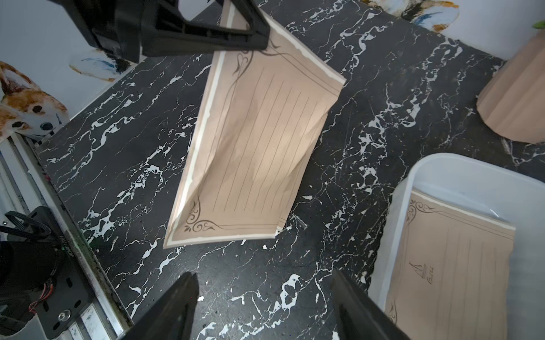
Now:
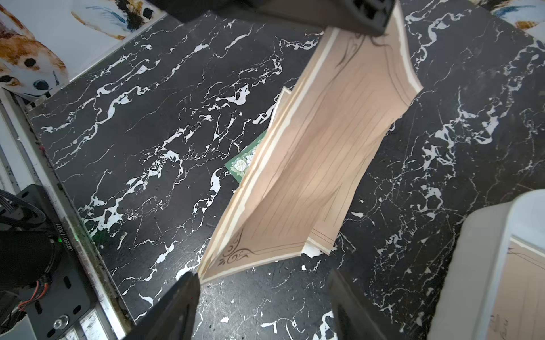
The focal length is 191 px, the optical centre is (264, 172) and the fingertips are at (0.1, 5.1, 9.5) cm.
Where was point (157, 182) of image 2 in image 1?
[142, 191]
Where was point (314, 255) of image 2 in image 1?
[273, 235]
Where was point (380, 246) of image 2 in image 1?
[327, 221]
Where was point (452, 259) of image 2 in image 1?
[385, 223]
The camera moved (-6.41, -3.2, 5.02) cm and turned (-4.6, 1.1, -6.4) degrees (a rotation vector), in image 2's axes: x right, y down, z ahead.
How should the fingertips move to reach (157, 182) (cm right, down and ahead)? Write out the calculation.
Match in image 1: (142, 191)
Lens distortion: small
With the camera's turn undone = (142, 191) rotated by (4.6, -1.1, 6.4) degrees = (136, 162)
Disparity in x = 136 − 157 = -21 px
Pixels from centre = 136 − 264 = -128 px
Depth = (focal length × move right − pixels from centre × move ahead) / disparity = (191 × (-6.41) − (-128) × 5.02) / (-21) = (-1224.31 − (-642.56)) / (-21) = -581.75 / (-21) = 27.7 cm
Right of the camera = (x − centre x) × depth / focal length = (157 − 264) × 27.7 / 191 = -15.5 cm
Down from the camera = (y − centre y) × depth / focal length = (182 − 172) × 27.7 / 191 = 1.5 cm
From the fingertips = (right, down, depth) − fingertips = (-15.5, 1.5, 27.7) − (0.1, 5.1, 9.5) = (-15.6, -3.6, 18.2) cm
Would closing now pinch that exact spot? no
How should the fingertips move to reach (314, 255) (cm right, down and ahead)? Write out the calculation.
Match in image 1: (273, 235)
Lens distortion: small
With the camera's turn undone = (273, 235) rotated by (4.6, -1.1, 6.4) degrees = (263, 219)
Disparity in x = 263 − 314 = -51 px
Pixels from centre = 263 − 264 = -1 px
Depth = (focal length × move right − pixels from centre × move ahead) / disparity = (191 × (-6.41) − (-1) × 5.02) / (-51) = (-1224.31 − (-5.02)) / (-51) = -1219.29 / (-51) = 23.9 cm
Right of the camera ≈ 6.3 cm
Down from the camera ≈ 9.8 cm
From the fingertips = (right, down, depth) − fingertips = (6.3, 9.8, 23.9) − (0.1, 5.1, 9.5) = (6.2, 4.7, 14.4) cm
Would closing now pinch that exact spot? no
